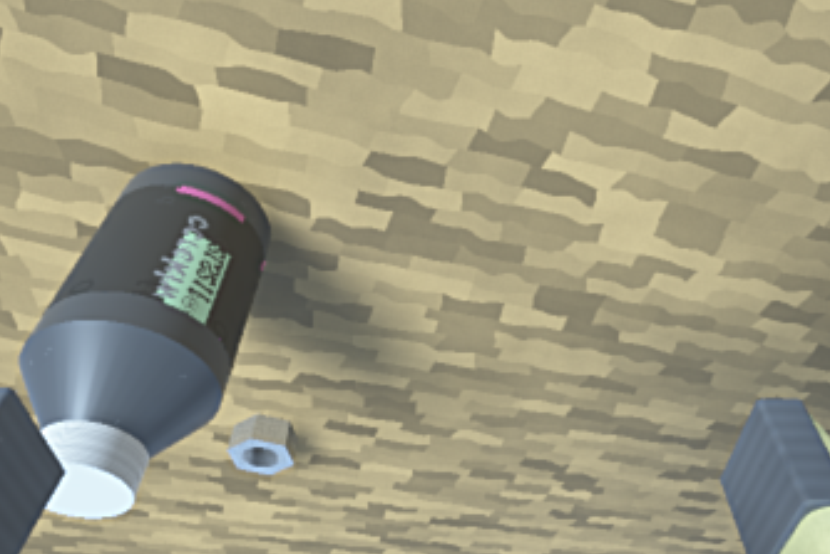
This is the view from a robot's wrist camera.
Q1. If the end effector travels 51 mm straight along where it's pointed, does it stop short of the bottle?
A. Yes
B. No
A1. A

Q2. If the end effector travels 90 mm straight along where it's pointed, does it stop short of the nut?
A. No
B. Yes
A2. B

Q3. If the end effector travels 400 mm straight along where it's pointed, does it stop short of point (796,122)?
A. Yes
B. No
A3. B

